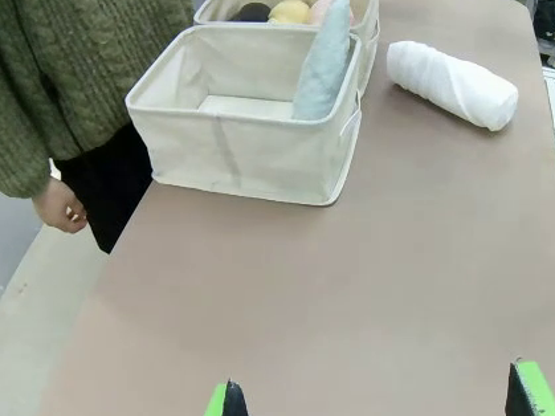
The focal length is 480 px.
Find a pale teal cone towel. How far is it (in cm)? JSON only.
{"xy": [325, 56], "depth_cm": 59.2}
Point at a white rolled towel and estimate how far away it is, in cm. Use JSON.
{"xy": [453, 81], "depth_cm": 69.3}
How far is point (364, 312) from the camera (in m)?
0.546
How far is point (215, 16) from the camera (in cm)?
76.4
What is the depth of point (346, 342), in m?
0.523
